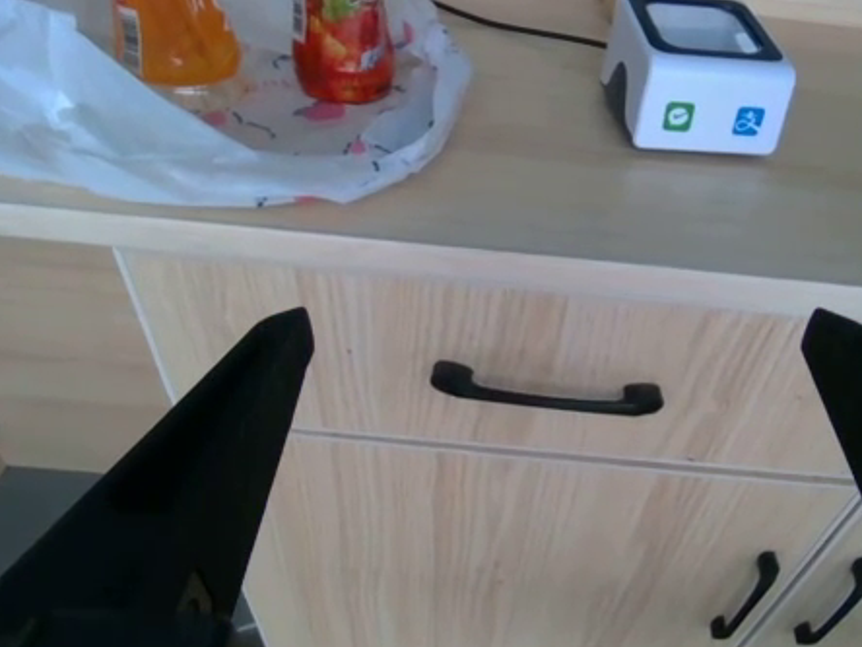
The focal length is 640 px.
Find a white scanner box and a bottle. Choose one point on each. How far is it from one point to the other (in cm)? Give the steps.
White scanner box: at (699, 76), depth ≈ 37.3 cm
Bottle: at (342, 47), depth ≈ 38.6 cm
Difference in the image plane ≈ 21.4 cm
Depth difference = 38.6 - 37.3 = 1.3 cm
Distance = √(difference in the image plane² + depth difference²) = √(21.4² + 1.3²) = 21.4 cm
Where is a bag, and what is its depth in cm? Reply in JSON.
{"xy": [26, 102], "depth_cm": 24.4}
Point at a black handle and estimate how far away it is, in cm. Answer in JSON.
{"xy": [639, 403], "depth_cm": 35.4}
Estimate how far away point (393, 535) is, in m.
0.472
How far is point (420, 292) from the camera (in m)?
0.322
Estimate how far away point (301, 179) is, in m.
0.290
